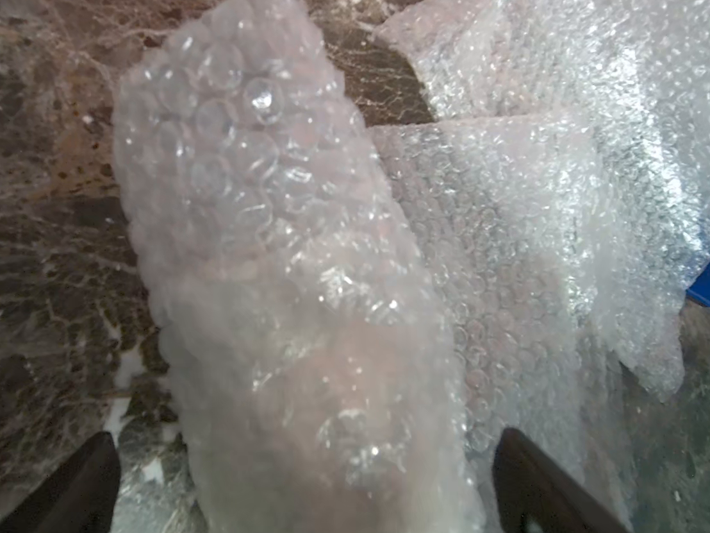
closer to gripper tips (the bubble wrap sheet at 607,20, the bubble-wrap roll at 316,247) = The bubble-wrap roll
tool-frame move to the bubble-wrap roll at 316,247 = Right 0.3 cm, then up 3.2 cm, then forward 2.8 cm
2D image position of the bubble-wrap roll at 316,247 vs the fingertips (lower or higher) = Higher
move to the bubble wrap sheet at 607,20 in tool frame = Right 19.9 cm, then up 6.3 cm, then forward 24.1 cm
